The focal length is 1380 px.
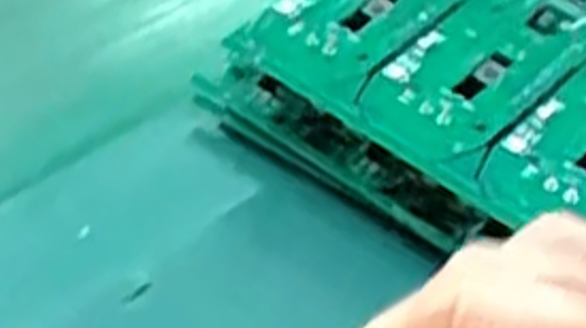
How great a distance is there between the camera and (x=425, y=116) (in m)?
0.432

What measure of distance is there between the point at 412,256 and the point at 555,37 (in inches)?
3.67

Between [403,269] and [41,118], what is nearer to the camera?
[403,269]

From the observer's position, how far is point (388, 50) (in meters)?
0.456

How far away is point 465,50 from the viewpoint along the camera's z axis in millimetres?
453

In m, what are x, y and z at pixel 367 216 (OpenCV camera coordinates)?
(0.024, 0.017, 0.437)

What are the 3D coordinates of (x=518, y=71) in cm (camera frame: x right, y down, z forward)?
(7.4, -3.0, 45.0)

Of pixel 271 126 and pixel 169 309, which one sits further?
pixel 271 126

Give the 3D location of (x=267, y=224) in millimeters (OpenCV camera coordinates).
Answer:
(-8, 19, 441)

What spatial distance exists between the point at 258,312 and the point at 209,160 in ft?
0.205

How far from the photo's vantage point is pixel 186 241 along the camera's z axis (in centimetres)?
43.4

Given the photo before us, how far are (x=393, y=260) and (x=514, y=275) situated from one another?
0.665 ft

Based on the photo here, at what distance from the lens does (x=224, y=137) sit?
462mm

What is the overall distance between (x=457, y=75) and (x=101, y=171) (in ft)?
0.392

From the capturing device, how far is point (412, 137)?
0.426 meters

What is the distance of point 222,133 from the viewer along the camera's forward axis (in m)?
0.463

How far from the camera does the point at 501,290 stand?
220 mm

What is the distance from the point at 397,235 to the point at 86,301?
98 millimetres

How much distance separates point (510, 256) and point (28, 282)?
8.44 inches

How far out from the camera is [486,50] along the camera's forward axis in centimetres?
45.4

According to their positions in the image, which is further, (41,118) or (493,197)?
(41,118)
